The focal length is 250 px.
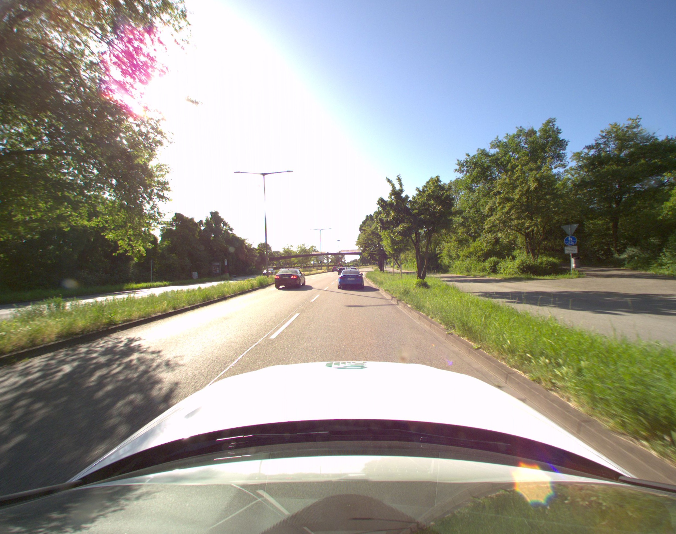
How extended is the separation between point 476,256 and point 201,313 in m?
26.0

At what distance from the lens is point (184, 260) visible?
42333mm

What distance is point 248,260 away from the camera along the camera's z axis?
64.8 meters

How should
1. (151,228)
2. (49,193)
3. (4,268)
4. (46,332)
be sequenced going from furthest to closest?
(4,268) → (151,228) → (49,193) → (46,332)

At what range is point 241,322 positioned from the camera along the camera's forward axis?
7.27m

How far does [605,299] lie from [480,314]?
516 centimetres

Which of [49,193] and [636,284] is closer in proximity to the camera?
[49,193]

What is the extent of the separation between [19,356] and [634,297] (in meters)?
15.1

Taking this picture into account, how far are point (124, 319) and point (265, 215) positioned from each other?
22245 millimetres

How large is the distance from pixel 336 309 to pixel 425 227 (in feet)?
20.0

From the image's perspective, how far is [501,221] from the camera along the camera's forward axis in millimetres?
19031

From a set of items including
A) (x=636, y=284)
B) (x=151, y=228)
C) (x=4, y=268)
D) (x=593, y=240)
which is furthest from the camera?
(x=593, y=240)

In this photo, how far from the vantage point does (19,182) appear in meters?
4.61

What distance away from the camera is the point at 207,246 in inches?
2023

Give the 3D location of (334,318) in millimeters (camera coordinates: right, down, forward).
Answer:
(-262, 1593, 7716)

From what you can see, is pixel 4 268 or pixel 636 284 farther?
pixel 4 268

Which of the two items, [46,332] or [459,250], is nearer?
[46,332]

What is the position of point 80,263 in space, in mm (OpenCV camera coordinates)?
(-29004, -214, 27933)

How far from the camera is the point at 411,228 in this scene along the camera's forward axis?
40.6 feet

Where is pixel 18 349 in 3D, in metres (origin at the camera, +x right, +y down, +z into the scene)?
(-5.70, 1.46, 4.45)

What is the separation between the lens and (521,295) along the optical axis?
9.73 m

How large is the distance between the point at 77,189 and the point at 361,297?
10668 mm

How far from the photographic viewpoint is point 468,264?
88.6 ft
